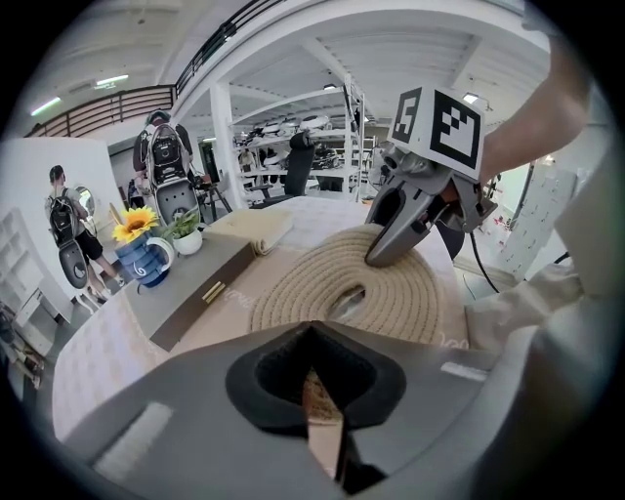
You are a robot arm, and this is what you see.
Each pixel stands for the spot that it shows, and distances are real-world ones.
dist the spot at x=327, y=209 to the spot at x=233, y=257? Answer in a sentence. -> Measured point to point, the spot at x=327, y=209 and the spot at x=233, y=257 are 40.4cm apart.
please estimate depth for the spot at x=284, y=153
Answer in a sentence. -> The camera sees the spot at x=284, y=153 at a depth of 186.4cm.
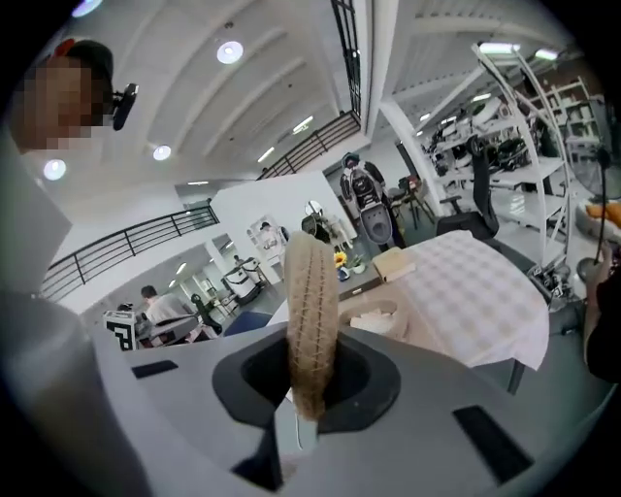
dist the spot at x=184, y=262 to the spot at x=217, y=212? Answer in a sentence. -> Measured point to point, the spot at x=184, y=262 and the spot at x=217, y=212 are 207.4cm apart.
please estimate depth for the spot at x=336, y=233
Answer in a sentence. -> The camera sees the spot at x=336, y=233 at a depth of 353.6cm.
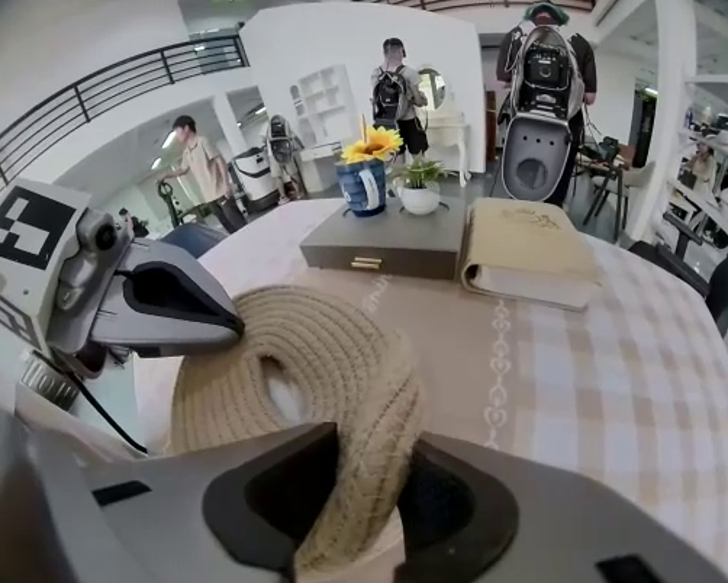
dist the spot at x=499, y=279 to the spot at x=222, y=293? Answer in a sentence. -> Measured point to point, the spot at x=499, y=279 and the spot at x=222, y=293 are 26.8cm apart.
please estimate depth for the spot at x=499, y=279
Answer in a sentence. -> The camera sees the spot at x=499, y=279 at a depth of 22.2cm.
